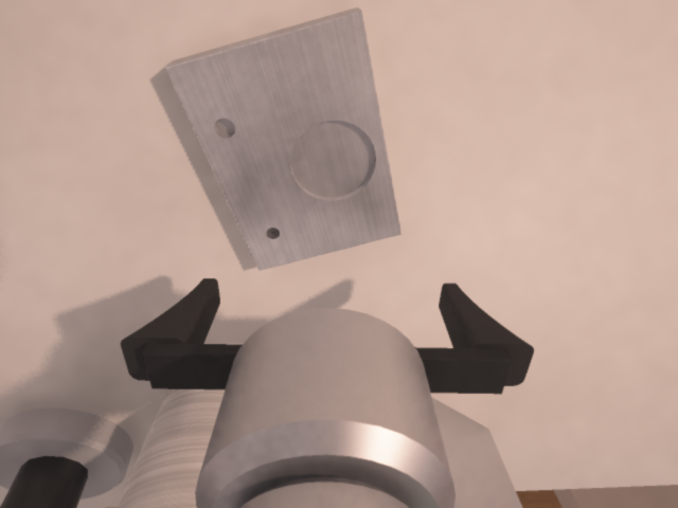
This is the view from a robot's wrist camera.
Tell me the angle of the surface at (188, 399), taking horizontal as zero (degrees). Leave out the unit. 81
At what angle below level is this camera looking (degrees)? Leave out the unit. 54
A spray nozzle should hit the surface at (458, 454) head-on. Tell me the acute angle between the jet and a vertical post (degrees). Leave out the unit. 90
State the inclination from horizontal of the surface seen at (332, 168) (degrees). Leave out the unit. 0
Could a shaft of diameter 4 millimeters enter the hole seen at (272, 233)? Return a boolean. true
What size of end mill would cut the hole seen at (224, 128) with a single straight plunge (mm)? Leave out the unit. 8
